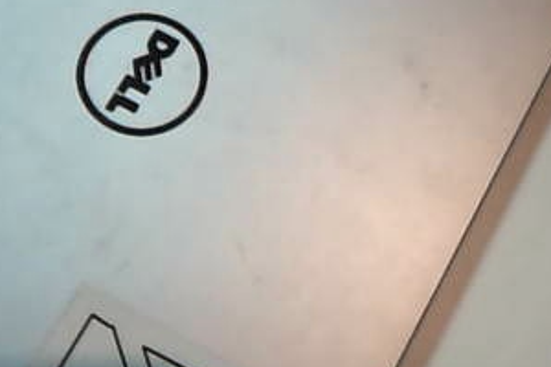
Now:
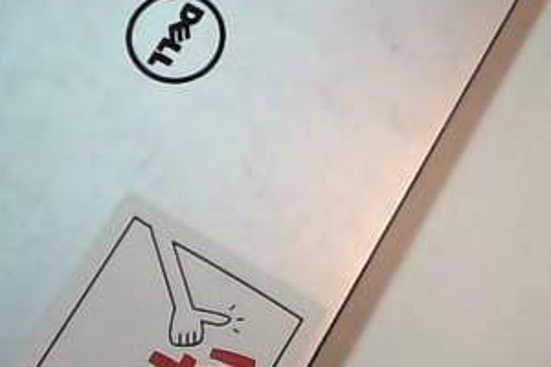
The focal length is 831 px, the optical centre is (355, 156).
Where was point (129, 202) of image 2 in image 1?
[84, 295]
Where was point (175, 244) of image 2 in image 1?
[147, 351]
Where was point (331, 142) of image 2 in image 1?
[347, 209]
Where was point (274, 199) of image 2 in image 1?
[275, 286]
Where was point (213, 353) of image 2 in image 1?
out of view
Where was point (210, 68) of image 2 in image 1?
[188, 115]
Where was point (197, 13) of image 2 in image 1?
[170, 43]
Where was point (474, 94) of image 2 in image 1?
[518, 140]
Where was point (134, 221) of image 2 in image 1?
[92, 320]
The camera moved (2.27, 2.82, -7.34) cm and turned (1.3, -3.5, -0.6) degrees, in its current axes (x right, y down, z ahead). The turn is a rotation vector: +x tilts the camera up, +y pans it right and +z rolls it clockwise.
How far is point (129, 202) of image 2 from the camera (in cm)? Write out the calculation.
Same point in image 1: (84, 295)
Lens distortion: small
Without the rotation = (84, 295) rotated by (-1.3, 3.5, 0.6) degrees = (137, 309)
Shift in y = 309 − 202 = 107 px
Pixels from centre = 309 − 156 = 153 px
Depth = (focal length × move down − pixels from centre × move ahead) / shift = (831 × 2.82 − 153 × (-7.34)) / 107 = (2343.42 − (-1123.02)) / 107 = 3466.44 / 107 = 32.4 cm
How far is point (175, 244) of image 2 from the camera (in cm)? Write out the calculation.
Same point in image 1: (147, 351)
Lens distortion: small
Without the rotation = (147, 351) rotated by (-1.3, 3.5, 0.6) degrees = (197, 366)
Shift in y = 366 − 244 = 122 px
Pixels from centre = 366 − 156 = 210 px
Depth = (focal length × move down − pixels from centre × move ahead) / shift = (831 × 2.82 − 210 × (-7.34)) / 122 = (2343.42 − (-1541.4)) / 122 = 3884.82 / 122 = 31.8 cm
